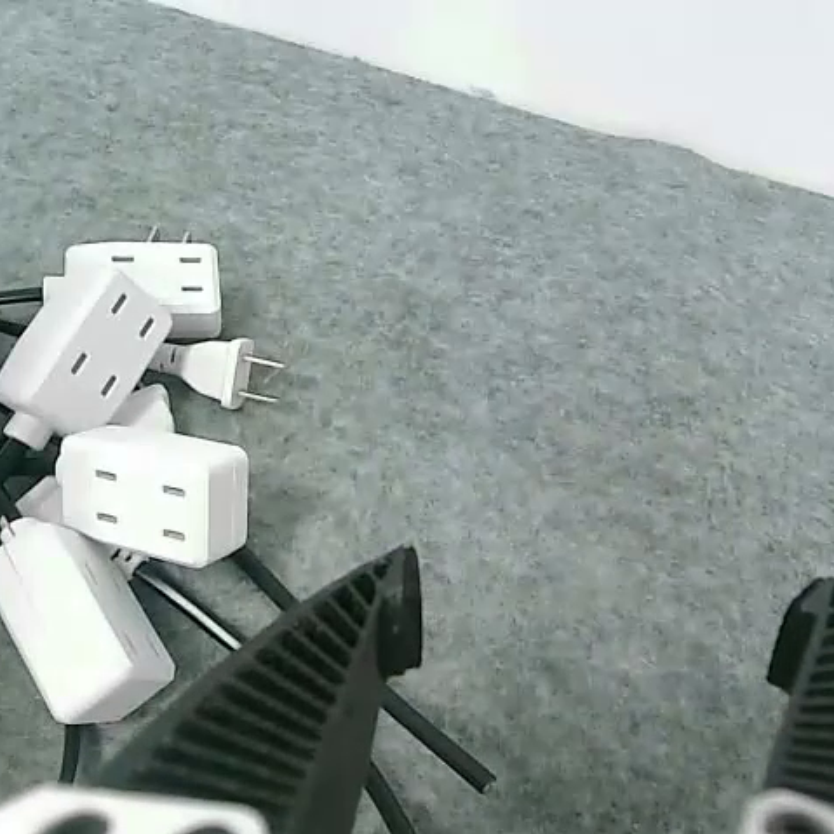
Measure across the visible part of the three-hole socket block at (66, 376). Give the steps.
Real span ≈ 5.3 cm
Edge pixels: (28, 429), (135, 283)
Apparent span = √((135 - 28)² + (429 - 283)²) = 181 px
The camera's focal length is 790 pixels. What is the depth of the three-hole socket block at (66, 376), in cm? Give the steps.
Depth = focal length · real span / apparent span = 790 · 5.3 / 181 = 23.1 cm
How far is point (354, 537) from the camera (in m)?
0.254
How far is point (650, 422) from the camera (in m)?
0.303
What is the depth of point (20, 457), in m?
0.239
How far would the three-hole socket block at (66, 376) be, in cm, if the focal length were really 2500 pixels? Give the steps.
Depth = focal length · real span / apparent span = 2500 · 5.3 / 181 = 73.2 cm
